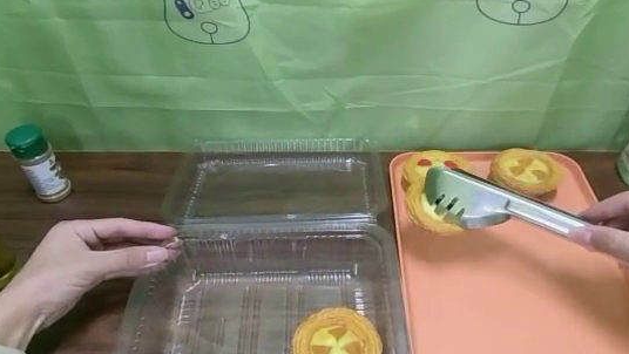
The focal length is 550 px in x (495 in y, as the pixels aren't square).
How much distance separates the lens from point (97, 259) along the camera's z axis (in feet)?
1.524

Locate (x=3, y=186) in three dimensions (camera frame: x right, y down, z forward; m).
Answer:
(-0.393, 0.013, 0.695)

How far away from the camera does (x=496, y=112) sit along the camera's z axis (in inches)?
24.69

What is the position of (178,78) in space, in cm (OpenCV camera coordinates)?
(-15.0, -12.1, 59.3)

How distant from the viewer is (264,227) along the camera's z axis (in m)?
0.558

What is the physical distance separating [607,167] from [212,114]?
469 millimetres

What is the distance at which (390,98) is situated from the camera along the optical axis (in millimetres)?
622

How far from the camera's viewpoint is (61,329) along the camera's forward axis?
512 mm

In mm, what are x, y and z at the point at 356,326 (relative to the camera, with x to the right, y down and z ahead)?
(34, 137, 464)

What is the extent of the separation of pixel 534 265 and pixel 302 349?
0.832ft

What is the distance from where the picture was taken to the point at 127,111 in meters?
0.641

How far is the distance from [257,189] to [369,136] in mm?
151

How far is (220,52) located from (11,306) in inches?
12.56

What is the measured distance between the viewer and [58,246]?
476 mm

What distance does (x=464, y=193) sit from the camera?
1.622 feet

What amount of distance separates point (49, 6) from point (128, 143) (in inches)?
8.19

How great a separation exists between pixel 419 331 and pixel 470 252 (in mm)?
121

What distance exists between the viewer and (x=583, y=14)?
52.1 cm
